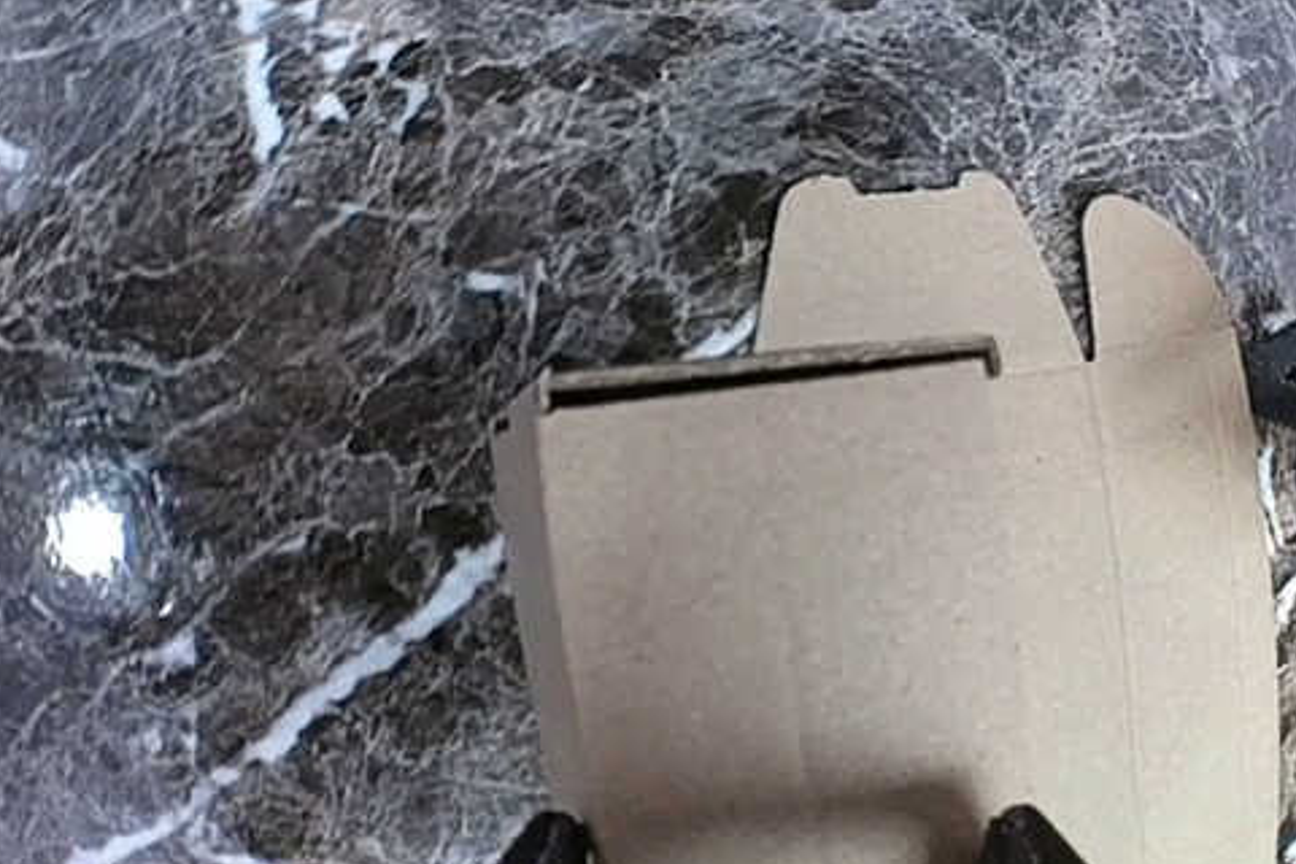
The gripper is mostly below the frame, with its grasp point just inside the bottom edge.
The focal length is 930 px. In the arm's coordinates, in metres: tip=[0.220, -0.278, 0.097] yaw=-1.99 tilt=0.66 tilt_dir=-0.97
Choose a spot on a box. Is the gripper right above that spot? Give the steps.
Box: at (881, 579)
Going straight down, the gripper lands at: (798, 856)
Gap right in the image: about 0.008 m
Gap up in the image: about 0.032 m
Image right, in the arm's axes = (cos(yaw), sin(yaw)) = (cos(-1.99), sin(-1.99)) = (-0.407, -0.913)
Image up, in the arm's axes = (-sin(yaw), cos(yaw)) = (0.913, -0.407)
Move = gap right * image right + gap up * image up = 0.008 * (-0.407, -0.913) + 0.032 * (0.913, -0.407) = (0.026, -0.020) m
Goal = tip + move = (0.220, -0.278) + (0.026, -0.020) = (0.246, -0.298) m
Distance to move = sqrt(0.026^2 + (-0.020)^2) = 0.033 m
Lined up (within 0.02 m)? 0.033 >= 0.02, so no
